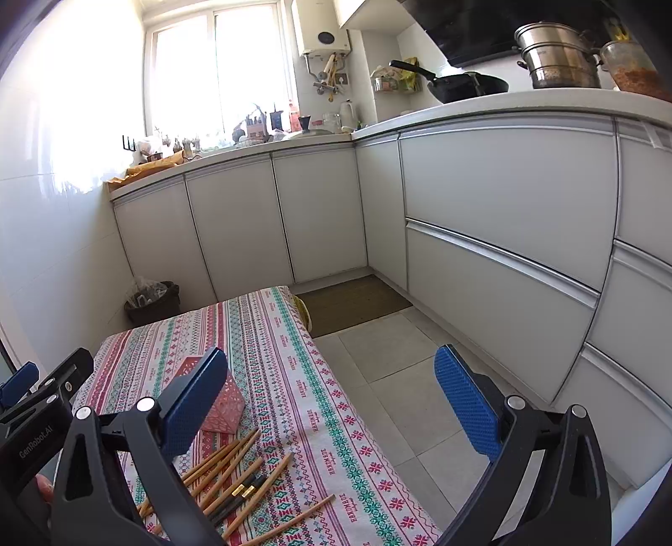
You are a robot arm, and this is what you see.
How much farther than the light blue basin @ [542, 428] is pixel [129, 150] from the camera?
This photo doesn't show any light blue basin.
Distance from pixel [394, 179] to the holder @ [225, 410]?
Approximately 92.9 cm.
Do you have the brown mat in sight?
Yep.
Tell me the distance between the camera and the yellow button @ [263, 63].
I can't tell, because I don't see any yellow button.
Is the tiled floor @ [399, 378] out past 30 cm from the camera?
Yep.
Pixel [412, 135]: how much farther than pixel [249, 440]?
Approximately 43.4 cm.
Can you tell me which is farther away, the chopsticks @ [247, 472] or pixel [333, 199]?
Pixel [333, 199].
